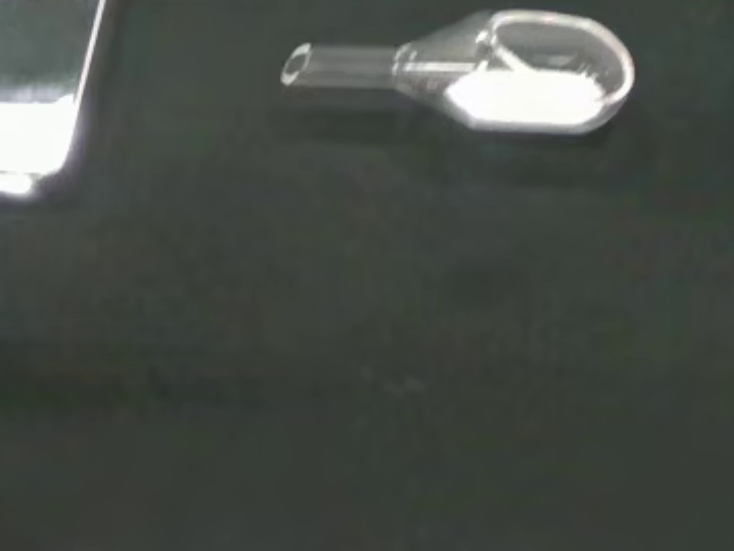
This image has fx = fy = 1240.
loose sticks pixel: No loose sticks visible
the weighing funnel at column 488, row 80 range from camera: 37.8 centimetres
the spot at column 700, row 9 depth (from camera): 41.5 centimetres
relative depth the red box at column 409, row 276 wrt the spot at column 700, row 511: Red box not visible
depth of the spot at column 188, row 427: 33.4 centimetres
